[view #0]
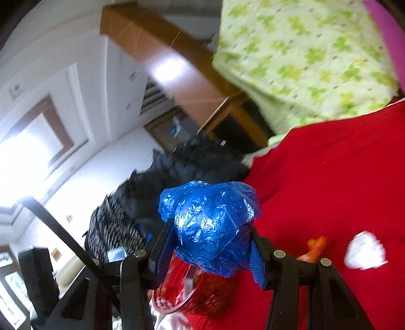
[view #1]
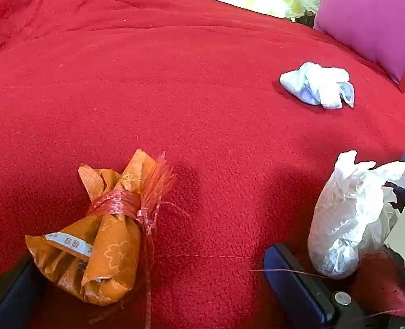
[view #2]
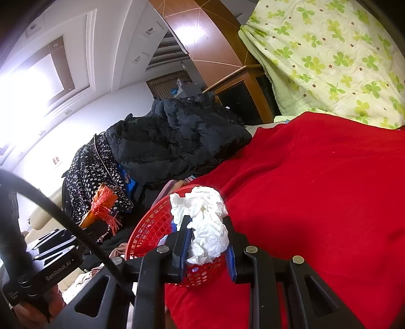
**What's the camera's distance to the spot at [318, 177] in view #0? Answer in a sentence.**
The distance between the lens and the spot at [318, 177] in view #0 is 410 mm.

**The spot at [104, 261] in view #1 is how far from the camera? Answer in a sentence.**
The camera depth at the spot at [104, 261] in view #1 is 75 mm.

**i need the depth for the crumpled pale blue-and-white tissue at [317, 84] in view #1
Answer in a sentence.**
The crumpled pale blue-and-white tissue at [317, 84] in view #1 has a depth from the camera of 186 mm.

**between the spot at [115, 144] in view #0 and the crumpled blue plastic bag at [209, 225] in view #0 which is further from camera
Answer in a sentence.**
Checking the spot at [115, 144] in view #0 against the crumpled blue plastic bag at [209, 225] in view #0, the farther from the camera turns out to be the spot at [115, 144] in view #0.

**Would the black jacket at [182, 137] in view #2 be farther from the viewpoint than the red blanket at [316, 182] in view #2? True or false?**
True.

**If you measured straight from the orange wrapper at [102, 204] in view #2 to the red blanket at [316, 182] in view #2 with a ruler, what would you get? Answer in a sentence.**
Going straight from the orange wrapper at [102, 204] in view #2 to the red blanket at [316, 182] in view #2 covers 454 mm.

